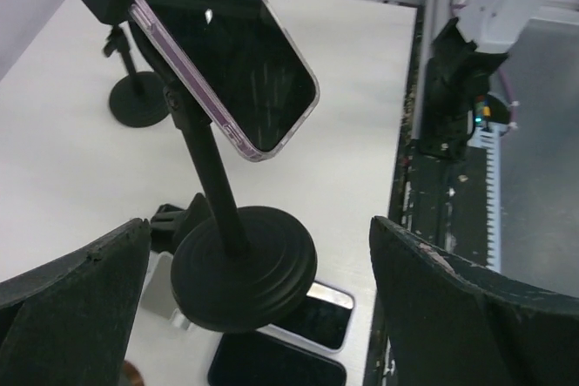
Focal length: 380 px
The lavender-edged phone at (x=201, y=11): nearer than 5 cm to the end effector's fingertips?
No.
